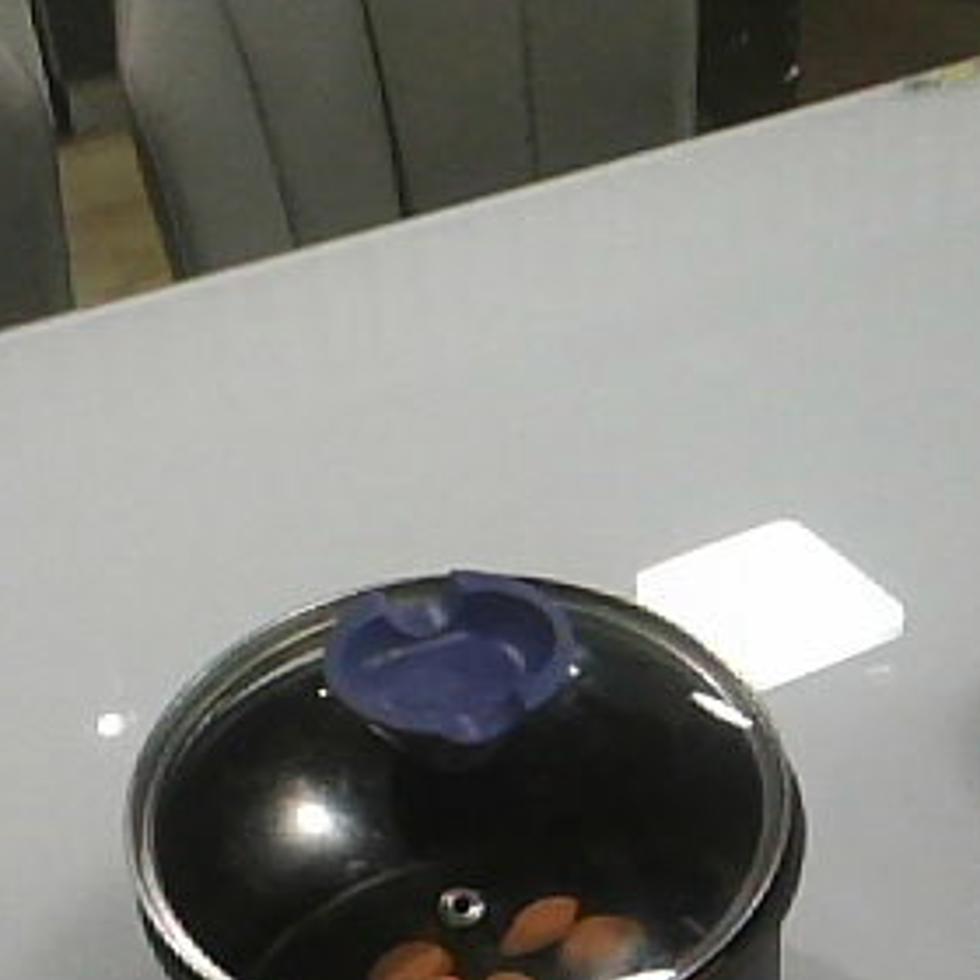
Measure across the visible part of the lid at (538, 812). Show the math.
Physical span ≈ 16.5 cm
Edge pixels: (131, 812), (789, 812)
Span in pixels = 789 - 131 = 658 px
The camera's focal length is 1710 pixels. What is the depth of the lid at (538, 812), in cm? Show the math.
Depth = focal length · physical span / span in pixels = 1710 · 16.5 / 658 = 42.9 cm
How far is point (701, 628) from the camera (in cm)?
63.7
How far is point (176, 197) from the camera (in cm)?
123.2
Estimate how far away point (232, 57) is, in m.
1.279
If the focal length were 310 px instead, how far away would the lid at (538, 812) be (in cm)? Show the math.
Depth = focal length · physical span / span in pixels = 310 · 16.5 / 658 = 7.8 cm
